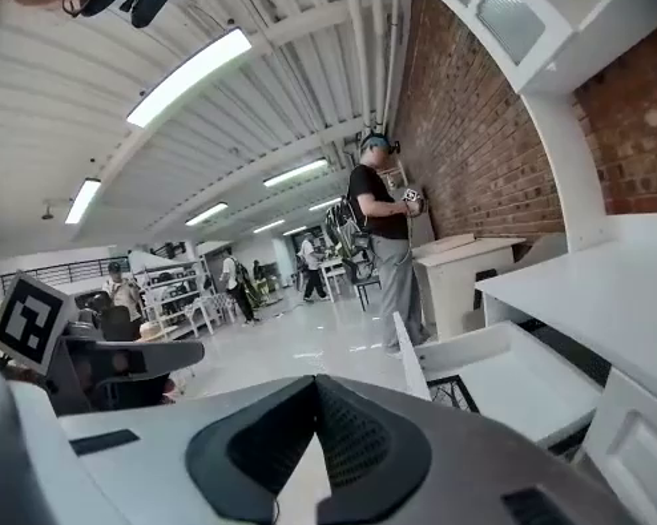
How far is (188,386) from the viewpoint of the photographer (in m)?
1.683

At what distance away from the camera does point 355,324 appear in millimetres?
2362

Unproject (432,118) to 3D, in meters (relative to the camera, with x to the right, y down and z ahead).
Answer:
(0.955, -1.312, 1.525)

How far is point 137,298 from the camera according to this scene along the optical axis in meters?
3.099

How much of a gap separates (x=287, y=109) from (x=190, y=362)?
303.4 centimetres

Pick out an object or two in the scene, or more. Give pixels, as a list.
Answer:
- open drawer (502, 370)

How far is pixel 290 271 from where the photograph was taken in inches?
176.75

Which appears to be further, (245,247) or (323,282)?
(245,247)

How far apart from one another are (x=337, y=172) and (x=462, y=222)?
11.208 feet

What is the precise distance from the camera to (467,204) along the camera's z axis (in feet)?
4.889

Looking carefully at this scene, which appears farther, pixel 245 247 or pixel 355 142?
pixel 245 247

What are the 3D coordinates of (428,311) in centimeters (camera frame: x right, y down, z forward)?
(90.0, 42.8, 166.3)

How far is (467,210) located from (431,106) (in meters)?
0.968

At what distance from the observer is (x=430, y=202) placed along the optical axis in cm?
236.8

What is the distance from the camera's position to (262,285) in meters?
4.285

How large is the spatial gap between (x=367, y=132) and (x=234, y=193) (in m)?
2.812

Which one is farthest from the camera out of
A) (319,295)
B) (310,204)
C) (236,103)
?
(310,204)

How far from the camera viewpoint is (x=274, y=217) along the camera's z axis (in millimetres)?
4720
